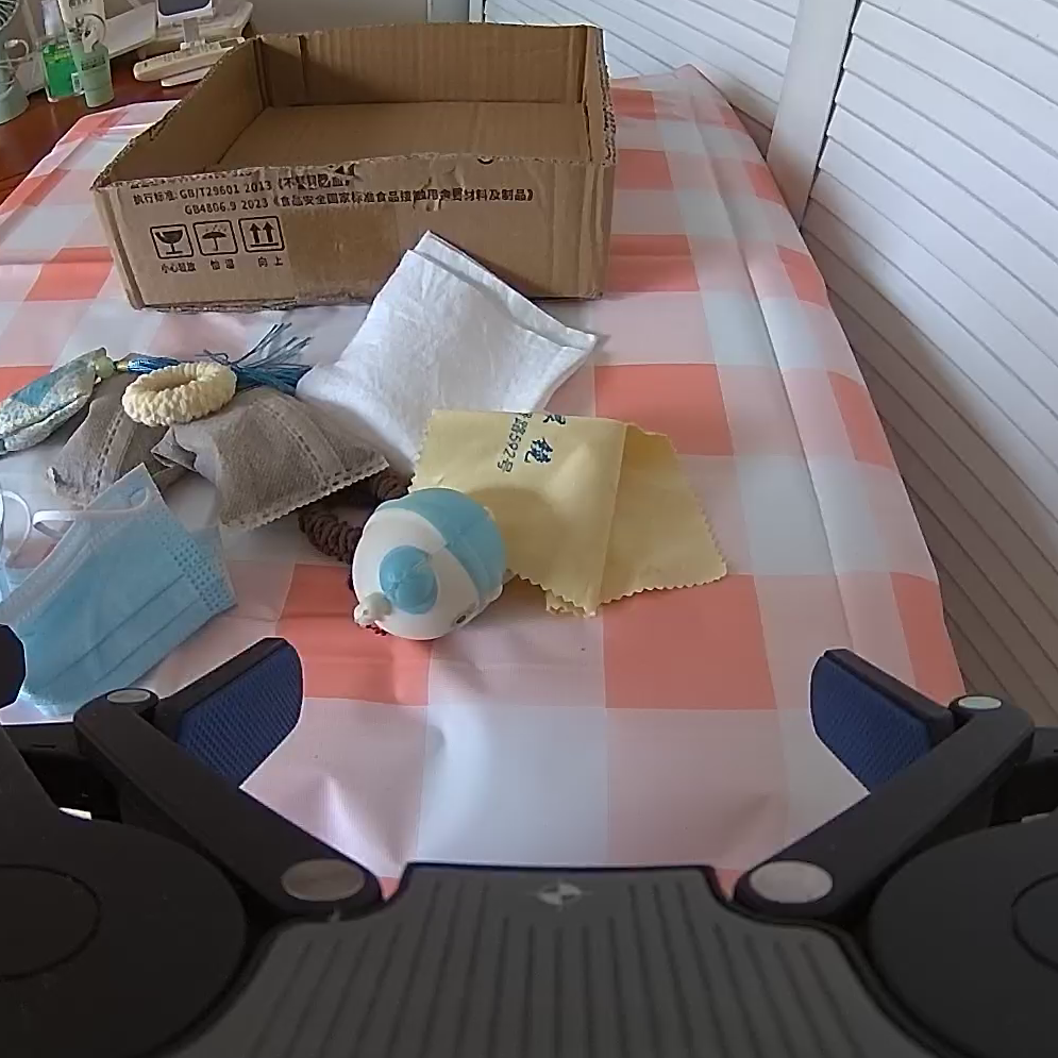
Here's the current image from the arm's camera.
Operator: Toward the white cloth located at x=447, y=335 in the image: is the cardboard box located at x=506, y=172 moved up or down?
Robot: Down
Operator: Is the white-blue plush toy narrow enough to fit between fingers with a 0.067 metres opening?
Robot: Yes
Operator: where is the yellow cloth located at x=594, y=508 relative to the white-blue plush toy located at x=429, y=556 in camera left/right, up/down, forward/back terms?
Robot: 0.050 metres right, then 0.012 metres up, then 0.037 metres forward
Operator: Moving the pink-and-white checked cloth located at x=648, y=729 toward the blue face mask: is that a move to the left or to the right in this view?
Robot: Left
